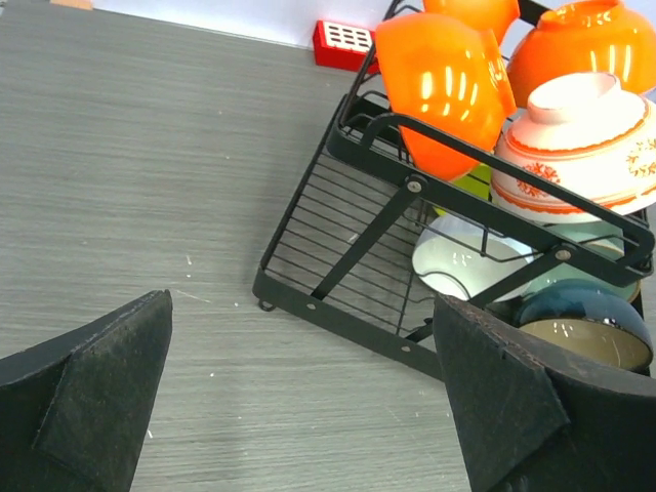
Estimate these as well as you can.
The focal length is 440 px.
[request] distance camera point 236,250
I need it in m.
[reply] ~0.469 m
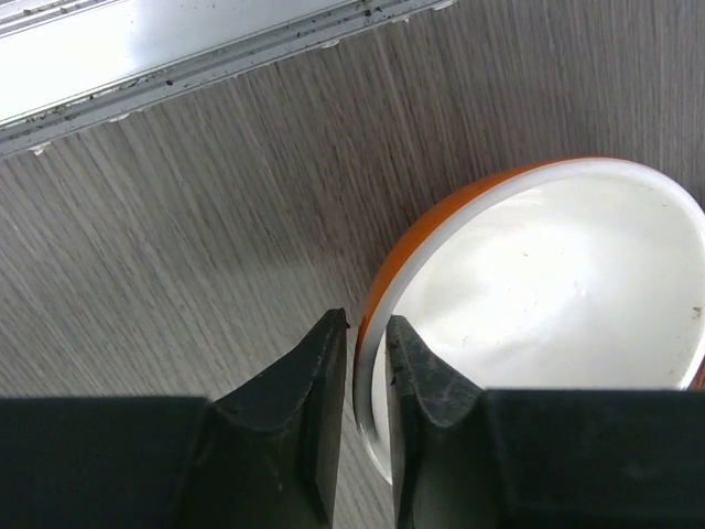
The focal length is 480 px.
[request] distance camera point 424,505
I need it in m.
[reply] ~0.062 m
